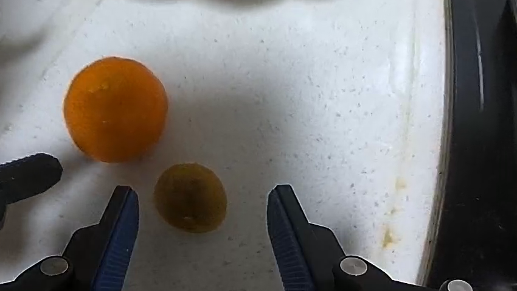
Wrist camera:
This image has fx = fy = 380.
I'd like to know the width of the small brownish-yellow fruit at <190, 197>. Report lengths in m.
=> I'd put it at 0.028 metres.
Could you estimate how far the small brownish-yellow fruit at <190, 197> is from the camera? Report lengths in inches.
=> About 5.2 inches.
